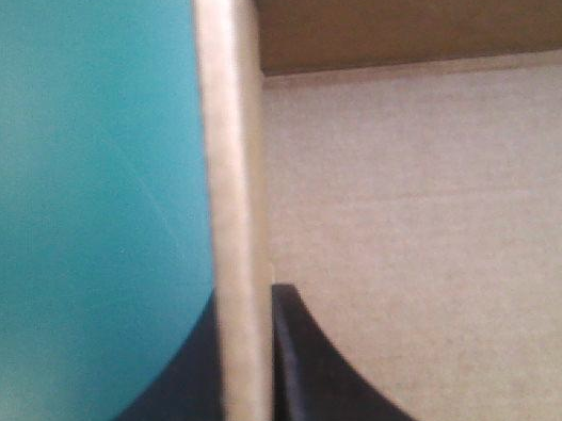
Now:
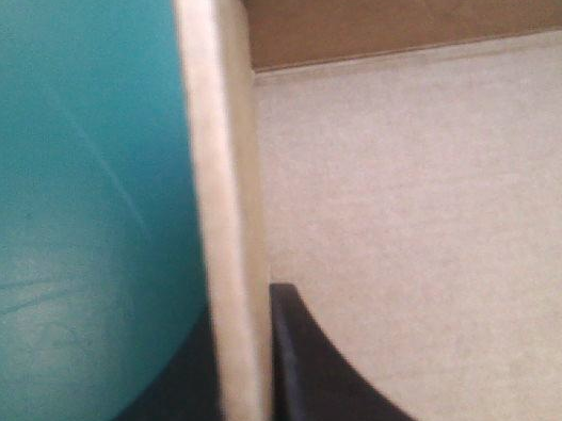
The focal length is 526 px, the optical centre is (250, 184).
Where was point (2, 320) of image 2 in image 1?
[99, 298]
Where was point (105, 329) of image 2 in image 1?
[157, 307]
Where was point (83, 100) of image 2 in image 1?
[162, 183]
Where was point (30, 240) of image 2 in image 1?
[123, 253]
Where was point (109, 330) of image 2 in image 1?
[160, 307]
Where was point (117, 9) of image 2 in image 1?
[186, 140]
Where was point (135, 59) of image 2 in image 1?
[192, 164]
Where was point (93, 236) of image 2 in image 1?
[158, 253]
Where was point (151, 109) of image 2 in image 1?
[197, 189]
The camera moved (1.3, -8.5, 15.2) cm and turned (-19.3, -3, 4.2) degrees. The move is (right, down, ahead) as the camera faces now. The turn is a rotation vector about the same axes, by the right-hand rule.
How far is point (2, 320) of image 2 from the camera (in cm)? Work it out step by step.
In image 1: (99, 298)
Lens distortion: small
Corrected for the turn = (99, 298) rotated by (19.3, 3, -4.2) degrees = (133, 128)
Disparity in y = 128 - 320 = -192 px
Pixels from centre = 128 - 184 = -56 px
Depth = (focal length · move down - pixels from centre · move ahead) / disparity = (526 · (-8.5) - (-56) · 15.2) / (-192) = (-4471 - (-851.2)) / (-192) = -3619.8 / (-192) = 18.9 cm
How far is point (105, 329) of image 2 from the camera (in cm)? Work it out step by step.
In image 1: (157, 307)
Lens distortion: small
Corrected for the turn = (157, 307) rotated by (19.3, 3, -4.2) degrees = (190, 133)
Disparity in y = 133 - 329 = -196 px
Pixels from centre = 133 - 184 = -51 px
Depth = (focal length · move down - pixels from centre · move ahead) / disparity = (526 · (-8.5) - (-51) · 15.2) / (-196) = (-4471 - (-775.2)) / (-196) = -3695.8 / (-196) = 18.9 cm
